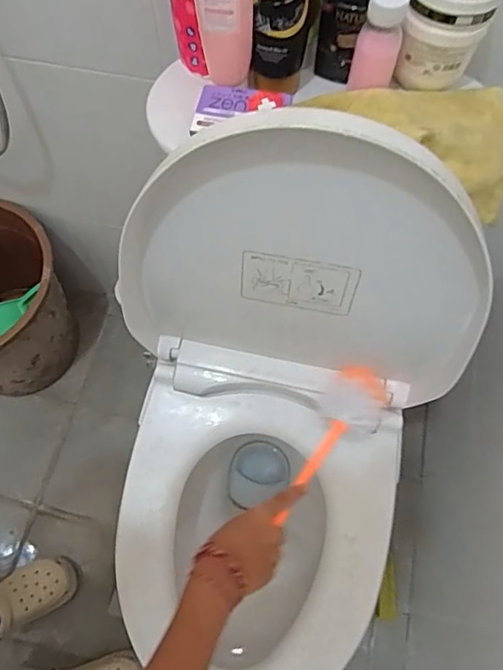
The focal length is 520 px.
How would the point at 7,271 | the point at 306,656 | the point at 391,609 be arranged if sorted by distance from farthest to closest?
1. the point at 7,271
2. the point at 391,609
3. the point at 306,656

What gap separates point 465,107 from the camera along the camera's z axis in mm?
508

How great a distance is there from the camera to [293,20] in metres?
0.45

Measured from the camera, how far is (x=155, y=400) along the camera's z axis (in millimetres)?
762

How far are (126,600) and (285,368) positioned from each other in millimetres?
356

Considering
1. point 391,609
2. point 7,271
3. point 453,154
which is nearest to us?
point 453,154

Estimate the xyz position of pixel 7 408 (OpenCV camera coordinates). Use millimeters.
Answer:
(-604, 182, 1260)

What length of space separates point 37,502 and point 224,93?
1057 millimetres

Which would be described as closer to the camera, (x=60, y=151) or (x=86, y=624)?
(x=60, y=151)

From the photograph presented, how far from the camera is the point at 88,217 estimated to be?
1007 mm

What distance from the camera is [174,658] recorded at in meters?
0.43

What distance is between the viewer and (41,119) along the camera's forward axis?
759 mm

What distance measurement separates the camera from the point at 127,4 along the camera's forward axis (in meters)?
0.66

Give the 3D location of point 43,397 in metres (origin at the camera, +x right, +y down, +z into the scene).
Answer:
(-0.519, 0.154, 1.274)

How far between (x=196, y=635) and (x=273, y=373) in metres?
0.35

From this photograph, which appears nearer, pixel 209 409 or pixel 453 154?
pixel 453 154

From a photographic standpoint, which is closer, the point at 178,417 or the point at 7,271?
the point at 178,417

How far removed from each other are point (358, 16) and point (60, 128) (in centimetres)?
49.7

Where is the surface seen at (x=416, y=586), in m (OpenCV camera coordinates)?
(0.307, 0.468, 1.026)

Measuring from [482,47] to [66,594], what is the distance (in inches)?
46.19

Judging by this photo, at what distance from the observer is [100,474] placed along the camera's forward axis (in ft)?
4.01

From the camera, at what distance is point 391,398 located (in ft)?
2.39

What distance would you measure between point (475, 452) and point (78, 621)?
891 mm
